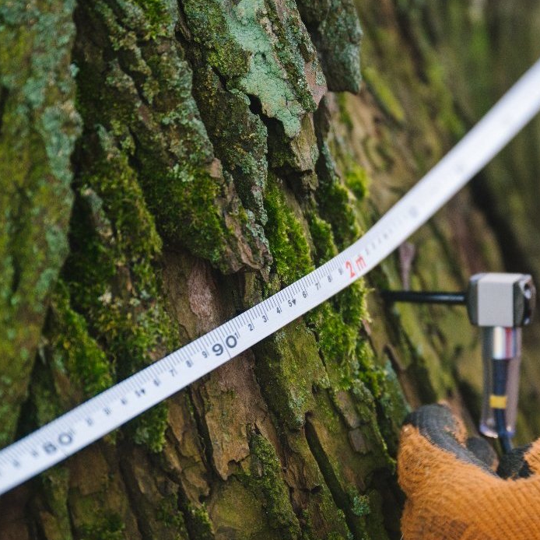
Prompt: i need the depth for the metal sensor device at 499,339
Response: ~576 mm

